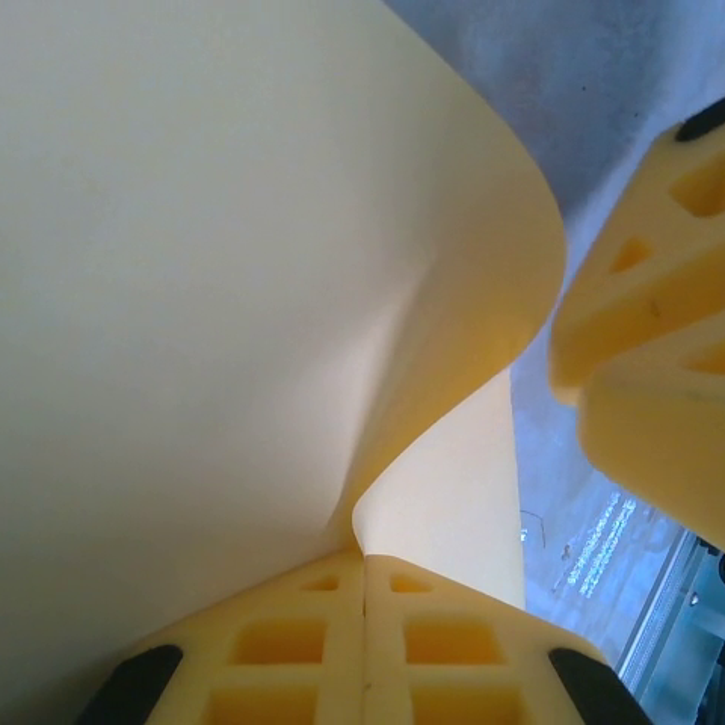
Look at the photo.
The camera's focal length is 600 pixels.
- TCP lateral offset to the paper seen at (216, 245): 1.5 centimetres to the left
